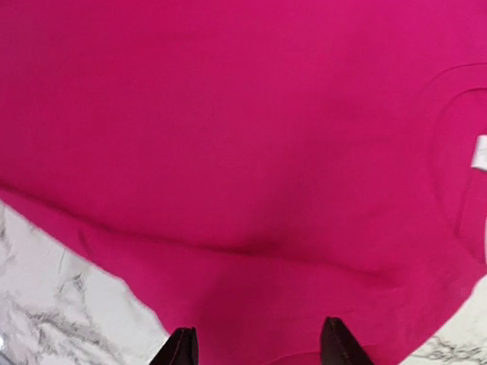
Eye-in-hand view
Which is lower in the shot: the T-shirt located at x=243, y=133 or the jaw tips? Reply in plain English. In the shot, the jaw tips appear lower than the T-shirt located at x=243, y=133.
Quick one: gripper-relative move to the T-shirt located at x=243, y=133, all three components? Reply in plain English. Seen from the gripper's frame, the fingertips reach the T-shirt by moving 0.4 cm to the left, 2.4 cm up and 13.4 cm forward.
